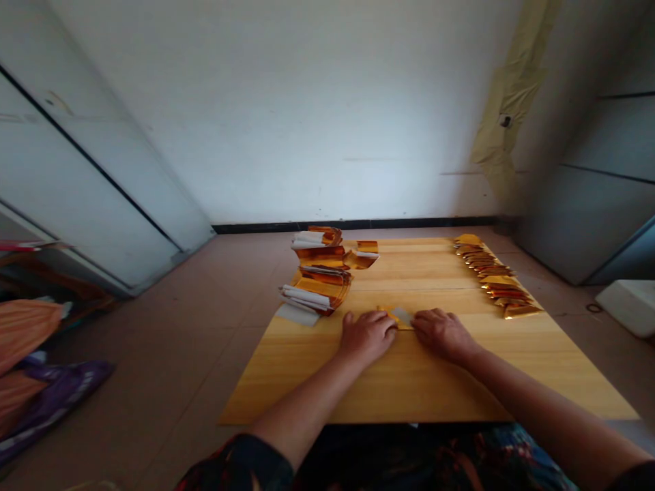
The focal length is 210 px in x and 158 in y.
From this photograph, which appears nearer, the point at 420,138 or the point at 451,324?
the point at 451,324

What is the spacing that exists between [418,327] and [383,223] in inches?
65.37

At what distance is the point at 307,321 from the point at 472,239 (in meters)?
0.600

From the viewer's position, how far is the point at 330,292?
0.535m

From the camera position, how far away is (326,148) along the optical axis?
1.364 metres

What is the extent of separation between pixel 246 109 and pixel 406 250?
136.3 cm

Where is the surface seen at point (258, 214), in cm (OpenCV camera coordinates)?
(-52.2, -32.6, 187.9)

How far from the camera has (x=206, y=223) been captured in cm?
199.6

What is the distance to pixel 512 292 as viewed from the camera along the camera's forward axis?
1.409 feet

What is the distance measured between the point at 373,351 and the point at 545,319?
0.376 m

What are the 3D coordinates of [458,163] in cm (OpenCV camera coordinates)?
(89.1, -75.2, 129.9)

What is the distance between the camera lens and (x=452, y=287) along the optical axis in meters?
0.485

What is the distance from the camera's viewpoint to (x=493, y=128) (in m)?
1.065

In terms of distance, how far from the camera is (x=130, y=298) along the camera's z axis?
5.136ft

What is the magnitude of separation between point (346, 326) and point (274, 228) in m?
1.678

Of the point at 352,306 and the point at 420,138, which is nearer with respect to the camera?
the point at 352,306

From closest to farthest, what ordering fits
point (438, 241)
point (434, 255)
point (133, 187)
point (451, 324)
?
point (451, 324) < point (434, 255) < point (438, 241) < point (133, 187)

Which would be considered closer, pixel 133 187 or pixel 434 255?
pixel 434 255

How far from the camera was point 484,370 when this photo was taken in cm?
26.6

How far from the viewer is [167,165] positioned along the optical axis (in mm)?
1624

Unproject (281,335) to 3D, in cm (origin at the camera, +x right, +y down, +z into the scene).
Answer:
(-8.6, 24.1, 47.2)

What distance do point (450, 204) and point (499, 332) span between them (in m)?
1.576

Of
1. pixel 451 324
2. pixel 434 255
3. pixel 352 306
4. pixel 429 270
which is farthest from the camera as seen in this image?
pixel 434 255
